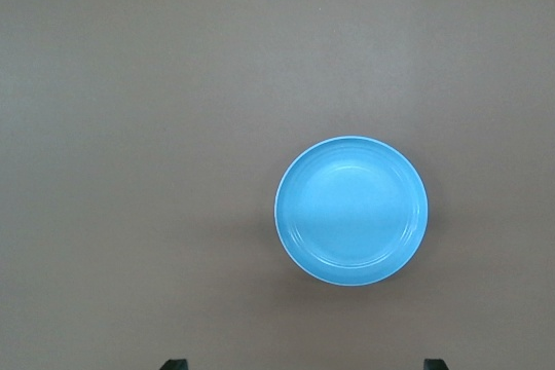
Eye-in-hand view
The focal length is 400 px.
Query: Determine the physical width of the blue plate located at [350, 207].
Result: Approximately 7.7 in.
